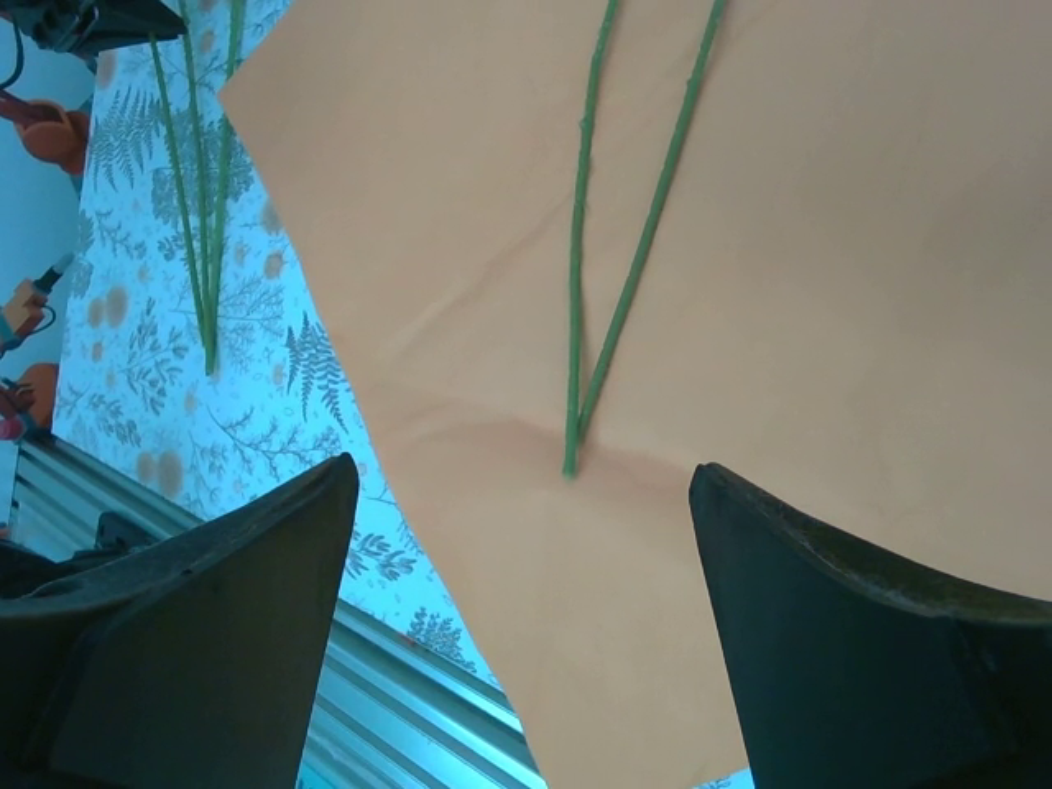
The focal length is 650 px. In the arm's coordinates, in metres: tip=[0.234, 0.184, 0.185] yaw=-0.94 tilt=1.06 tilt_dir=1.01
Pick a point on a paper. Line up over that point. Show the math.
Paper: pixel (839, 337)
Going straight down, the gripper lands at: (736, 457)
Error right in the image ≈ 0.044 m
Error up in the image ≈ 0.051 m
Image right, in the arm's axes = (cos(yaw), sin(yaw)) = (cos(-0.94), sin(-0.94)) = (0.590, -0.808)
Image up, in the arm's axes = (-sin(yaw), cos(yaw)) = (0.808, 0.590)
Move = error right · image right + error up · image up = 0.044 · (0.590, -0.808) + 0.051 · (0.808, 0.590) = (0.067, -0.005) m
Goal = tip + move = (0.234, 0.184) + (0.067, -0.005) = (0.301, 0.179) m
Length of the move = √(0.067² + (-0.005)²) = 0.067 m
Lined up to begin with (within 0.02 m)? 0.067 ≥ 0.02, so no
